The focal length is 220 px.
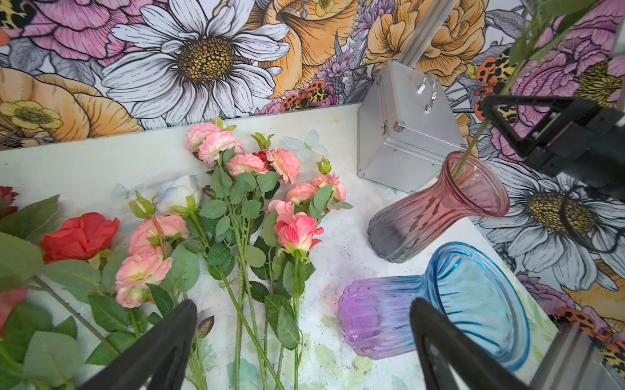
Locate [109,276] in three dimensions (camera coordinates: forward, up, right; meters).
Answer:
(0.285, -0.107, -0.256)

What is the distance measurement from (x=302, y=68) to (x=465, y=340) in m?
0.562

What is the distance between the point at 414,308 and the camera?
93mm

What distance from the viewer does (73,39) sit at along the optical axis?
303mm

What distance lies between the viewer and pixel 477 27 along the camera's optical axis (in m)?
0.522

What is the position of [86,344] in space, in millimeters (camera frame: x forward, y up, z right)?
(266, -178, -267)

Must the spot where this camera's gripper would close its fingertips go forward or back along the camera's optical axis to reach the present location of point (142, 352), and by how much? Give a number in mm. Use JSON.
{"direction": "back", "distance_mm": 28}

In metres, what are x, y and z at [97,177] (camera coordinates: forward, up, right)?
(0.368, 0.017, -0.349)

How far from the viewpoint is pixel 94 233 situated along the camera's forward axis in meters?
0.290

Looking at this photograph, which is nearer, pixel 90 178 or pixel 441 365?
pixel 441 365

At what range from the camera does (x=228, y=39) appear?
1.309 ft

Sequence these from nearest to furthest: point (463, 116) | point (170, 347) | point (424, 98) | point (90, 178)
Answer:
point (170, 347) < point (90, 178) < point (424, 98) < point (463, 116)

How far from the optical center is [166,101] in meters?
0.435

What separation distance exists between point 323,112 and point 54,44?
52.2 centimetres

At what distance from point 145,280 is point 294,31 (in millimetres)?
478

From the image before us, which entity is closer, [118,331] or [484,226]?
[118,331]

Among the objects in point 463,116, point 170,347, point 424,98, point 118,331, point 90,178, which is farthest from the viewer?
point 463,116

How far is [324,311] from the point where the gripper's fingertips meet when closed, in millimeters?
305

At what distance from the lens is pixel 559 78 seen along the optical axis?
434 millimetres

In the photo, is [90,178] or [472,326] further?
[90,178]

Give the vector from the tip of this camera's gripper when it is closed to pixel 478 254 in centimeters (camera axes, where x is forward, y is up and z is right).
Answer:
(13.2, -1.3, 17.8)

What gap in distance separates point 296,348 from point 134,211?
28.1 centimetres

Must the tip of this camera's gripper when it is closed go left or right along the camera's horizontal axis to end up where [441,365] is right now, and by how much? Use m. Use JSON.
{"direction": "right", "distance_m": 0.050}

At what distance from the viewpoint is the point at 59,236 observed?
270 mm

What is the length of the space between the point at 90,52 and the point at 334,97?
0.539 meters

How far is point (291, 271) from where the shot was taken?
35.1 centimetres

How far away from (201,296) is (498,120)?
1.493ft
